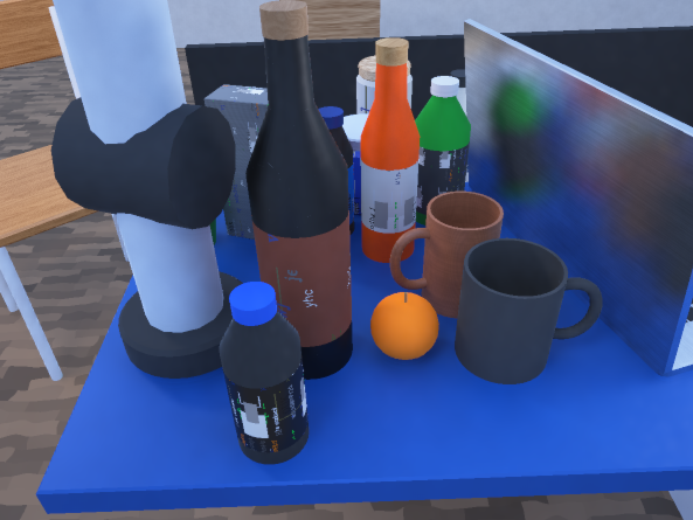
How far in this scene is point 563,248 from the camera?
58.3 centimetres

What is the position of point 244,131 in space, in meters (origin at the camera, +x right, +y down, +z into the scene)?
(-0.106, -0.134, 0.604)

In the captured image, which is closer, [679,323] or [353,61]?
[679,323]

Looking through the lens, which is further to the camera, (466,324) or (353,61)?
(353,61)

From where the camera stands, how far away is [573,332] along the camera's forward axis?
50.9 cm

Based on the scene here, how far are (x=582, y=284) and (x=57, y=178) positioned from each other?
419 millimetres

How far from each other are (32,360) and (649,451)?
1.613 meters

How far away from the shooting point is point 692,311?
1.804ft

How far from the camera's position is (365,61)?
2.422ft

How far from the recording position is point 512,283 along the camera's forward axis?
53.3cm

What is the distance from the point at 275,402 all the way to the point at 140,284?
0.171 meters

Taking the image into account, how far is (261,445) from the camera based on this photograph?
429 mm

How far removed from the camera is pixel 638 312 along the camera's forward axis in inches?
19.69

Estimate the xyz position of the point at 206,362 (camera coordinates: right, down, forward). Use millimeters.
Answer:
(-123, 90, 507)

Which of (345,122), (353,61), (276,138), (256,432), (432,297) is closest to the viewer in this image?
(276,138)

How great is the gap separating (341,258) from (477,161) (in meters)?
0.329

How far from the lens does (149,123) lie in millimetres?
401
